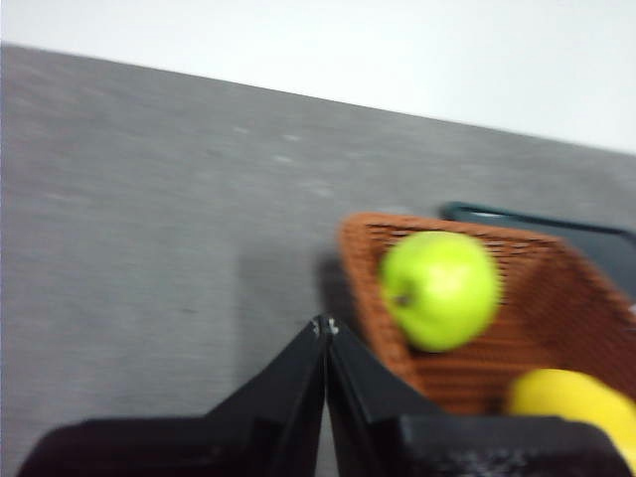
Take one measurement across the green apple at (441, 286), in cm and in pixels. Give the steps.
Real span ≈ 7.2 cm
Edge pixels: (408, 234), (474, 337)
Span in pixels = sqrt((474 - 408)^2 + (337 - 234)^2) = 122 px
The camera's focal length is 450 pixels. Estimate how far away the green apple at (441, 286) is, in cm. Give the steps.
Distance from the camera = focal length * real span / span in pixels = 450 * 7.2 / 122 = 26.6 cm
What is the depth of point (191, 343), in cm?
26.8
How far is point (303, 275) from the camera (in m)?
0.345
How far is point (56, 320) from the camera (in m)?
0.258
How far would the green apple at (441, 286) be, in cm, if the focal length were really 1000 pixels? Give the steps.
Distance from the camera = focal length * real span / span in pixels = 1000 * 7.2 / 122 = 59.0 cm
